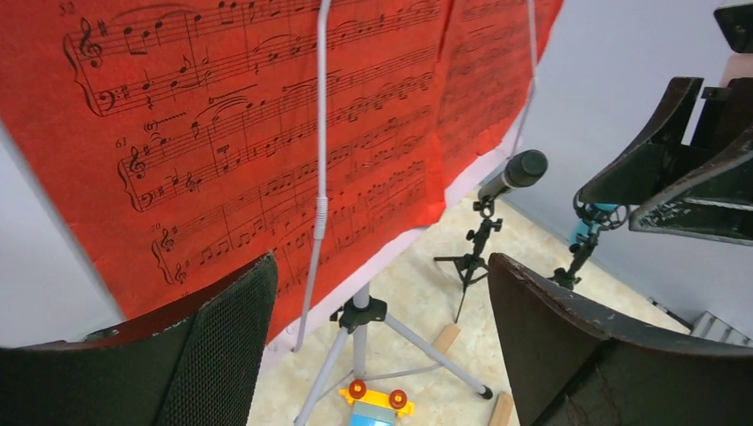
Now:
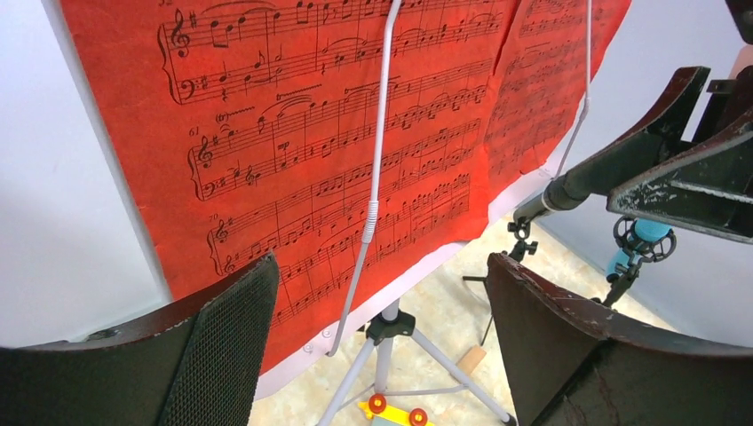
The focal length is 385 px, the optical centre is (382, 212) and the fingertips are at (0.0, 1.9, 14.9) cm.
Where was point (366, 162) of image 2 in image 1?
[315, 158]
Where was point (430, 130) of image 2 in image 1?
[378, 120]
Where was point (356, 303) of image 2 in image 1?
[317, 298]
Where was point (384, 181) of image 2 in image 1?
[335, 175]
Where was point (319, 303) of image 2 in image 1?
[280, 300]
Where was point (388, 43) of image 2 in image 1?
[323, 38]
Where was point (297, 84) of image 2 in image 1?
[229, 86]
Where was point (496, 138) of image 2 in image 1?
[449, 123]
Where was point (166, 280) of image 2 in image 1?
[112, 295]
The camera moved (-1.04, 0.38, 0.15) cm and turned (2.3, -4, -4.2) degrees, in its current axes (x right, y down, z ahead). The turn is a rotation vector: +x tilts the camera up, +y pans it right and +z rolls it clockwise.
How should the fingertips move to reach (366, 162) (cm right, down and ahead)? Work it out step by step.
Same point in image 1: (315, 158)
Lens distortion: small
Corrected for the turn = (315, 158) rotated by (-2.3, 4, 4.2) degrees = (346, 170)
Parallax in x = 346 - 366 = -20 px
Pixels from centre = 346 - 382 = -36 px
Depth = (focal length * move right - pixels from centre * move ahead) / parallax = (385 * (-1.04) - (-36) * 0.15) / (-20) = (-400.4 - (-5.4)) / (-20) = -395 / (-20) = 19.8 cm
Right of the camera = (x - centre x) * depth / focal length = (366 - 382) * 19.8 / 385 = -0.8 cm
Down from the camera = (y - centre y) * depth / focal length = (162 - 212) * 19.8 / 385 = -2.6 cm
From the fingertips = (right, down, depth) - fingertips = (-0.8, -2.6, 19.8) - (0.0, 1.9, 14.9) = (-0.8, -4.5, 4.9) cm
If I closed now, would that point be between the fingertips? no
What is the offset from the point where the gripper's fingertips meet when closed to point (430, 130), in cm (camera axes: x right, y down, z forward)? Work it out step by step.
Same point in image 1: (378, 120)
Lens distortion: small
Corrected for the turn = (378, 120) rotated by (-2.3, 4, 4.2) degrees = (411, 137)
Parallax in x = 411 - 430 = -19 px
Pixels from centre = 411 - 382 = 29 px
Depth = (focal length * move right - pixels from centre * move ahead) / parallax = (385 * (-1.04) - 29 * 0.15) / (-19) = (-400.4 - 4.35) / (-19) = -404.75 / (-19) = 21.3 cm
Right of the camera = (x - centre x) * depth / focal length = (430 - 382) * 21.3 / 385 = 2.7 cm
Down from the camera = (y - centre y) * depth / focal length = (130 - 212) * 21.3 / 385 = -4.5 cm
From the fingertips = (right, down, depth) - fingertips = (2.7, -4.5, 21.3) - (0.0, 1.9, 14.9) = (2.7, -6.4, 6.4) cm
If I closed now, would that point be between the fingertips? no
